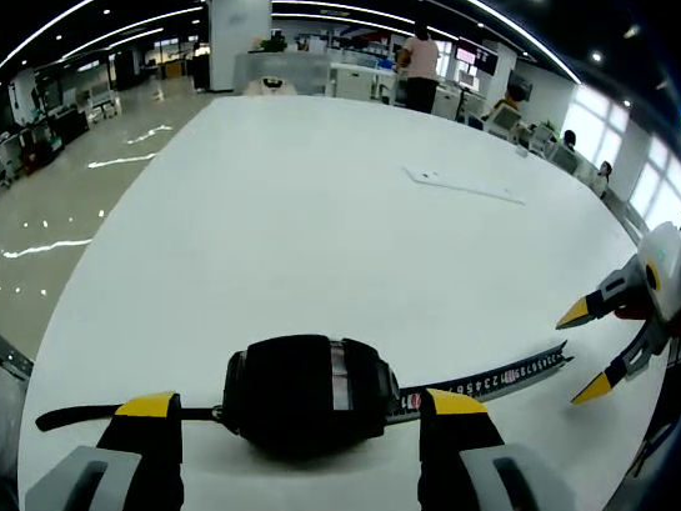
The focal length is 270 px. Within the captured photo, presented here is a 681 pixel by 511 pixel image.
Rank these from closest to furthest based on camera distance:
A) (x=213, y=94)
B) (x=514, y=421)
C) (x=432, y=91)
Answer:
1. (x=514, y=421)
2. (x=432, y=91)
3. (x=213, y=94)

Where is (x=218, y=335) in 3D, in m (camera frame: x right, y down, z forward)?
(-0.092, 0.061, 0.179)

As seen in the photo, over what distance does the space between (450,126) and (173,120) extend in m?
3.496

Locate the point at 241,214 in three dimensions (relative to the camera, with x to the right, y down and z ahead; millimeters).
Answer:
(-111, -48, 283)

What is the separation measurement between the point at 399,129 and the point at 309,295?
57.6cm

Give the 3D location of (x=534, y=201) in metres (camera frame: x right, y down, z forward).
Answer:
(0.470, -0.133, 0.504)

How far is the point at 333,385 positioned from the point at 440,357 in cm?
14.8

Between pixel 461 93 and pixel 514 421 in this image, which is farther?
pixel 461 93

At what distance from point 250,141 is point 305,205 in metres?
0.226

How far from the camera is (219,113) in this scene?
22.30 inches

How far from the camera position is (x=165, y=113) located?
9.600 ft

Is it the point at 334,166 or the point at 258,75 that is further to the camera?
the point at 258,75

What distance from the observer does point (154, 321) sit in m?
0.173

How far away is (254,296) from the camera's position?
0.210 meters

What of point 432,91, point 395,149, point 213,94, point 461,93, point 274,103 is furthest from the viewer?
point 213,94

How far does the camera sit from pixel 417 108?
269.9cm

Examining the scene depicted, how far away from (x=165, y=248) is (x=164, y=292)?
0.060 m

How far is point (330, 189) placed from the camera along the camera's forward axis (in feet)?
1.134

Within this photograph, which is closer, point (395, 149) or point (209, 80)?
point (395, 149)

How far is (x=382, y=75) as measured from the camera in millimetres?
2735

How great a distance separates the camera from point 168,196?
289 millimetres

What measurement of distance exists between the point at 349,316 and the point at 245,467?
0.141m

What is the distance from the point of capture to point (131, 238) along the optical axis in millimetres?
230
